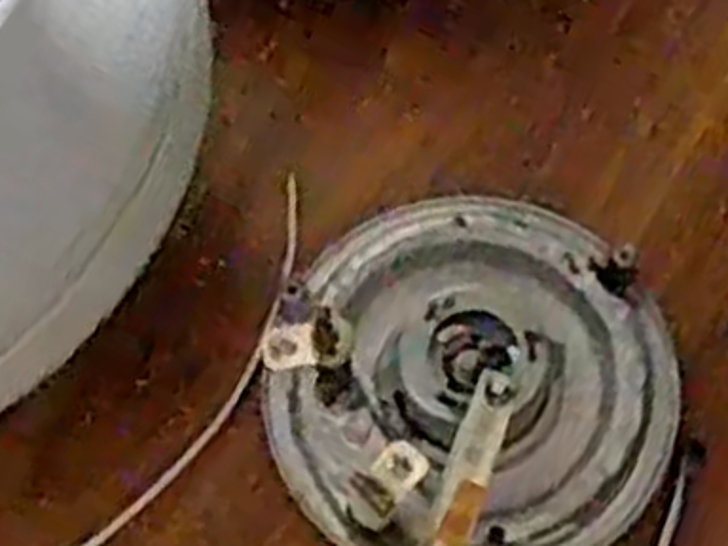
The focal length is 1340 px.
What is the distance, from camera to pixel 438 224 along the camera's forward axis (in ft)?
1.247

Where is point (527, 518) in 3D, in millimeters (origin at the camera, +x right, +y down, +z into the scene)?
(42, 63, 343)

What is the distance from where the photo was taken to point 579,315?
37.3 centimetres

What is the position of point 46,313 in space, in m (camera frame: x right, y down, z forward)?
(-0.075, 0.010, 0.319)

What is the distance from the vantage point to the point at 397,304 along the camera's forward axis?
0.383 metres

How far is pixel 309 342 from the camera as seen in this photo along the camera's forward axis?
32.9cm

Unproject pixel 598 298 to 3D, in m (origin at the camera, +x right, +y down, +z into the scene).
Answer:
(0.065, 0.007, 0.368)

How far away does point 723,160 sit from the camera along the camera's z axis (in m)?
0.412

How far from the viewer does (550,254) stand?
1.237 ft

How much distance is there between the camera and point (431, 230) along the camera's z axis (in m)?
0.380

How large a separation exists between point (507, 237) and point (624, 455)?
0.236 feet

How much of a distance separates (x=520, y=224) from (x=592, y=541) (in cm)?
9.1

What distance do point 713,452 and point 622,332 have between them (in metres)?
0.054

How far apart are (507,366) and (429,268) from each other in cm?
4.3

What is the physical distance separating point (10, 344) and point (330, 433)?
88 millimetres

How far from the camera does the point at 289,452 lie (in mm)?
363

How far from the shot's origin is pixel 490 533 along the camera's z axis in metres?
0.343

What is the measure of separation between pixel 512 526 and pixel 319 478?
5.3 cm
